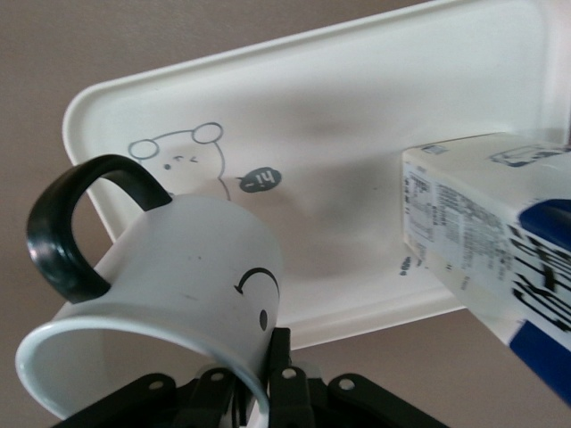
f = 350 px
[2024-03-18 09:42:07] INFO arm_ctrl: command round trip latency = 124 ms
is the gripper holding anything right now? yes, it looks like it's gripping the white mug by its rim.
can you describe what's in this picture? a white mug with a black handle and a simple drawn face is tilted in front of a white rectangular tray that has a cartoon bear on it. a white and blue carton with printed text is on the right. everything is over a plain brownish-grey surface.
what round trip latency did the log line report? 124 ms
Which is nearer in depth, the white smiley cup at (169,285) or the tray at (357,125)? The white smiley cup.
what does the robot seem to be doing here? it seems to be moving the mug, maybe to put it on the tray or take it off.
